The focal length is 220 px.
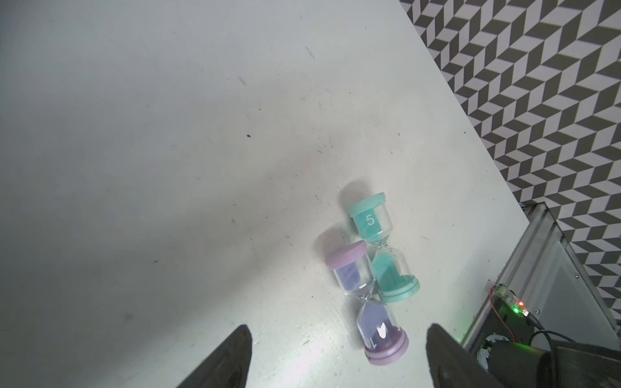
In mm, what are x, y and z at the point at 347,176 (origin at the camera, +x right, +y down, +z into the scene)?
(28, -32, 267)

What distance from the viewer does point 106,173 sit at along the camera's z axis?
0.175 metres

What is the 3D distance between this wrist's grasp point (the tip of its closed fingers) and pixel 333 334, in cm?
14.1

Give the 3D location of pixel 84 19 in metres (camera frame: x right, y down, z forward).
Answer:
(-0.213, -0.153, 0.193)

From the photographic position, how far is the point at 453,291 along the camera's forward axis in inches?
11.62

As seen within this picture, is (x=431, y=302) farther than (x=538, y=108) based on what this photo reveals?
No

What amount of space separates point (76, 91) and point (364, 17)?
0.379 m

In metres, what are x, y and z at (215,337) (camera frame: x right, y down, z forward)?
(-0.090, 0.103, 0.179)

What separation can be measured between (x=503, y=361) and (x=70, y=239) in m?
0.409

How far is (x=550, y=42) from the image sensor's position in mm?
328

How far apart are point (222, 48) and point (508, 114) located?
1.576 ft

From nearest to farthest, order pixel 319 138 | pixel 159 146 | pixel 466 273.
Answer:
pixel 159 146, pixel 319 138, pixel 466 273

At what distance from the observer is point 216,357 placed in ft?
0.236

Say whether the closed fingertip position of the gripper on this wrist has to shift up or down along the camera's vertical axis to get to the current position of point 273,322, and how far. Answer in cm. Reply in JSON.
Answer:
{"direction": "down", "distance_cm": 5.1}

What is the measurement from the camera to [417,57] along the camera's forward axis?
1.287ft

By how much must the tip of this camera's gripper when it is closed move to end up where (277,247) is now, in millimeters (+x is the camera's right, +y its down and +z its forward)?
(-47, -10, 118)

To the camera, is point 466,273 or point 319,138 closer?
point 319,138

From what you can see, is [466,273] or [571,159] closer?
[466,273]

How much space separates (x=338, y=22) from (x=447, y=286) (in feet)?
1.273

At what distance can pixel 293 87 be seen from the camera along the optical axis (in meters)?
0.265

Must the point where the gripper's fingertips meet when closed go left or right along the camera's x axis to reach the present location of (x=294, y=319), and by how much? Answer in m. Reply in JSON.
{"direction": "left", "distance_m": 0.028}

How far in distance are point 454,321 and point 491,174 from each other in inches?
10.39

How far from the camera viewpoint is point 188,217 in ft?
0.622

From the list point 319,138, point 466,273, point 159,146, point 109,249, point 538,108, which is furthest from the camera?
point 538,108

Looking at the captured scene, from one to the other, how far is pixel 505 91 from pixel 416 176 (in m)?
0.256

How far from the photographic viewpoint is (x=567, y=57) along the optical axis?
32.2cm

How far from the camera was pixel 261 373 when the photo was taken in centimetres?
18.5
